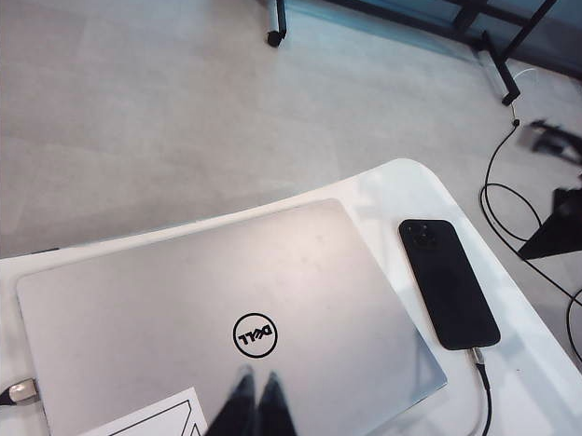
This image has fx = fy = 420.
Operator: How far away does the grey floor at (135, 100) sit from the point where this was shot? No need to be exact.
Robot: I'd say 5 feet.
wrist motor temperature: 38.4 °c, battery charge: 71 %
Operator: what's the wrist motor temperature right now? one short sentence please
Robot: the wrist motor is at 38.4 °c.
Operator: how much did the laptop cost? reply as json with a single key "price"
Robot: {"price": "can't tell from the photo"}
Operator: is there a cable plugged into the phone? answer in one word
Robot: yes
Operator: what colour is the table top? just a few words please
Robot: white
